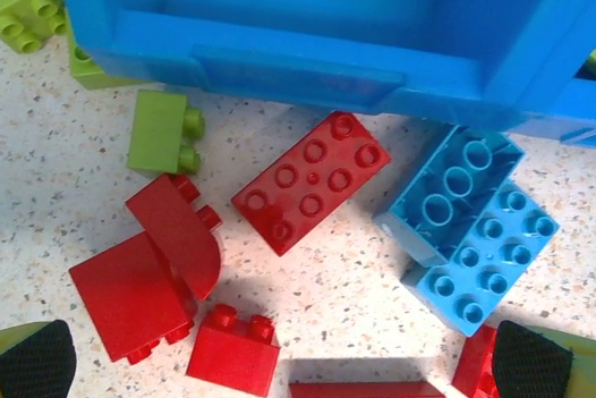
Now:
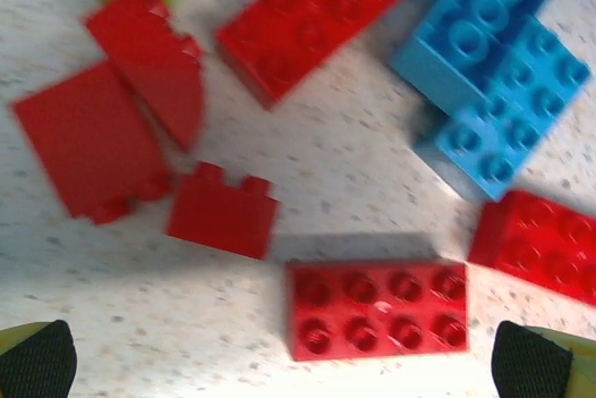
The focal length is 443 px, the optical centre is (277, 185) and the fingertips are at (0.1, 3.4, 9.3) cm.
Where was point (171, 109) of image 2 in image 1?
[193, 272]
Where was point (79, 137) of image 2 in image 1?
[120, 296]
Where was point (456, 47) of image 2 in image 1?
[426, 216]
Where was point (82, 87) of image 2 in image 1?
[123, 255]
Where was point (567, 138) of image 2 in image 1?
[545, 273]
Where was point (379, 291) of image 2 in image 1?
out of view
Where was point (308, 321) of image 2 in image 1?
out of view
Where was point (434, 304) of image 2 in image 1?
out of view
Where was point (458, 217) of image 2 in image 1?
[443, 344]
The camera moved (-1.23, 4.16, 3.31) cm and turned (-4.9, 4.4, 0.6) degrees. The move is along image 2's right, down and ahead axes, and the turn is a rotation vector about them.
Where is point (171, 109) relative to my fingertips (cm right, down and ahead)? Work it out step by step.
Match in image 1: (193, 272)
Lens distortion: small
Corrected for the turn = (193, 272) rotated by (4.9, -4.4, -0.6) degrees = (159, 235)
Parallax in y = 235 - 109 = 126 px
Pixels from centre = 235 - 185 = 50 px
Depth = (focal length · move down - pixels from centre · move ahead) / parallax = (443 · 4.16 - 50 · 3.31) / 126 = (1842.88 - 165.5) / 126 = 1677.38 / 126 = 13.3 cm
Right of the camera = (x - centre x) · depth / focal length = (171 - 277) · 13.3 / 443 = -3.2 cm
Down from the camera = (y - centre y) · depth / focal length = (109 - 185) · 13.3 / 443 = -2.3 cm
Offset = (right, down, depth) - fingertips = (-3.2, -2.3, 13.3) - (0.1, 3.4, 9.3) = (-3.3, -5.7, 4.0) cm
Would the fingertips close on that exact spot? no
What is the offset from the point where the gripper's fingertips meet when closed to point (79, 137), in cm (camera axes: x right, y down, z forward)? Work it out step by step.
Match in image 1: (120, 296)
Lens distortion: small
Corrected for the turn = (120, 296) rotated by (4.9, -4.4, -0.6) degrees = (85, 261)
Parallax in y = 261 - 137 = 124 px
Pixels from centre = 261 - 185 = 76 px
Depth = (focal length · move down - pixels from centre · move ahead) / parallax = (443 · 4.16 - 76 · 3.31) / 124 = (1842.88 - 251.56) / 124 = 1591.32 / 124 = 12.8 cm
Right of the camera = (x - centre x) · depth / focal length = (79 - 277) · 12.8 / 443 = -5.7 cm
Down from the camera = (y - centre y) · depth / focal length = (137 - 185) · 12.8 / 443 = -1.4 cm
Offset = (right, down, depth) - fingertips = (-5.7, -1.4, 12.8) - (0.1, 3.4, 9.3) = (-5.8, -4.8, 3.5) cm
Would the fingertips close on that exact spot? no
